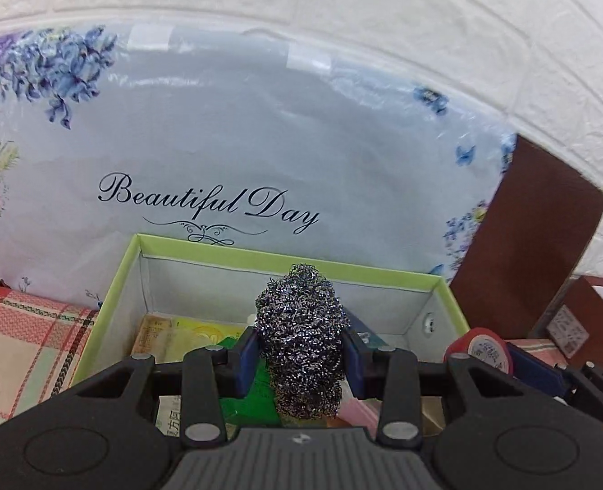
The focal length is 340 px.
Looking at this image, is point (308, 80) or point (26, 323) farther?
point (26, 323)

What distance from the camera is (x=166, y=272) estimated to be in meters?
0.266

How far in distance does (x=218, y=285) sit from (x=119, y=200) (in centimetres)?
10.9

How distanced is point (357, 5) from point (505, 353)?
0.832ft

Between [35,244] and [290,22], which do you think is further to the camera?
[35,244]

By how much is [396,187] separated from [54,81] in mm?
271

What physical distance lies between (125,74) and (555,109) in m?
0.373

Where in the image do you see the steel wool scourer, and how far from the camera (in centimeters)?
[300,345], 13.1 centimeters

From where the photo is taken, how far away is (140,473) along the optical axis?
44 mm

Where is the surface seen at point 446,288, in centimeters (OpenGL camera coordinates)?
(13.4, -4.0, -28.9)

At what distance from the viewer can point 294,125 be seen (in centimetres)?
21.7

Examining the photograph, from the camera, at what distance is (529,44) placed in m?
0.205

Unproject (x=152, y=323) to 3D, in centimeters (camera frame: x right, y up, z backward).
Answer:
(-13.1, -6.9, -26.8)

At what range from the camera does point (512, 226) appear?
0.286 m

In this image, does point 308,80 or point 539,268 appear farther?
point 539,268

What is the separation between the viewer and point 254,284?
0.919 ft

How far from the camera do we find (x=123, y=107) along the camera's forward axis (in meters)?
0.191

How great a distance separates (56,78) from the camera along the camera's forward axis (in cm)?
16.8
